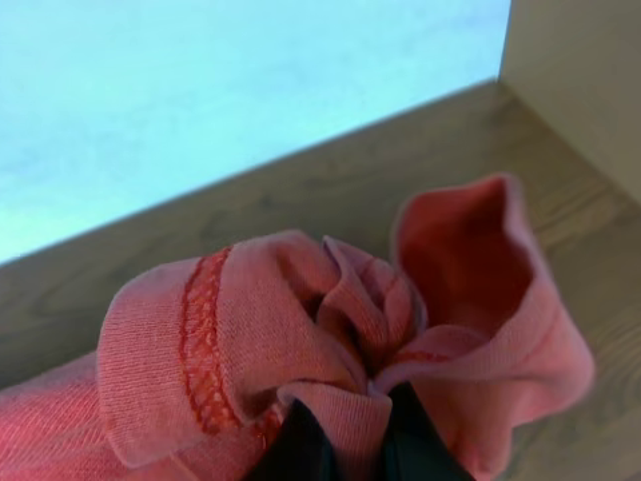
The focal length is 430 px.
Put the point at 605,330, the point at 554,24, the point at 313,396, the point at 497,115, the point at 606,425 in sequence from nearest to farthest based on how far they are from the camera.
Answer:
the point at 313,396
the point at 606,425
the point at 605,330
the point at 554,24
the point at 497,115

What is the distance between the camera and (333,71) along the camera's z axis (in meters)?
0.615

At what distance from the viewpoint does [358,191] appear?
0.632m

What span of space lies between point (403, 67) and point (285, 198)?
269 mm

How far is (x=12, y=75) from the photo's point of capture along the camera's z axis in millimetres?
488

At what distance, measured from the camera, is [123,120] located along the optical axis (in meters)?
0.565

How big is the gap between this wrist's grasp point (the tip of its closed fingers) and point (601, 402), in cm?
44.8

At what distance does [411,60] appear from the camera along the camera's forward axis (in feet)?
2.117

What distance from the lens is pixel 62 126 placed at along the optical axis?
545mm

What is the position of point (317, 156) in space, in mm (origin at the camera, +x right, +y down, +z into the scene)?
(-3, -132, 686)

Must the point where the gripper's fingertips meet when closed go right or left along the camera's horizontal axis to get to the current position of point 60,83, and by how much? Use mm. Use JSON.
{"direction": "left", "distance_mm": 298}

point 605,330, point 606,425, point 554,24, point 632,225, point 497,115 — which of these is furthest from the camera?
point 497,115

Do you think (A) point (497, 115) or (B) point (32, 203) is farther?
(A) point (497, 115)

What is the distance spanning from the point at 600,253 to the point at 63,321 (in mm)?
692

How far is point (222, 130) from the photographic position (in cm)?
62.5

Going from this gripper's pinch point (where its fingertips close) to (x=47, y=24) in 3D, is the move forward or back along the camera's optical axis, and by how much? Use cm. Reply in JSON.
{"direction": "forward", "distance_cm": 36.9}

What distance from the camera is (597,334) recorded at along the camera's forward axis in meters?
0.456

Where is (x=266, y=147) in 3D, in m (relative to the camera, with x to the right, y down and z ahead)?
(-0.081, -0.142, 0.673)

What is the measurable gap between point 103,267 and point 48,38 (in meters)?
0.294

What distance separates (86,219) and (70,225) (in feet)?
0.075

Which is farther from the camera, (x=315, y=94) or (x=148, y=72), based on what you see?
(x=315, y=94)

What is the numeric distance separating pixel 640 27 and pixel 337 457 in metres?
0.602

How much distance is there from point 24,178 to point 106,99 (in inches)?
6.05

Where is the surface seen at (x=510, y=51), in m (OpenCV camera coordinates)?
(0.309, -0.307, 0.673)

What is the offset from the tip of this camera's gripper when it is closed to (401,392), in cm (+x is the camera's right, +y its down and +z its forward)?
(0.7, -0.7, -1.6)

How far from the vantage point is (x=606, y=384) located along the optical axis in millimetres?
427
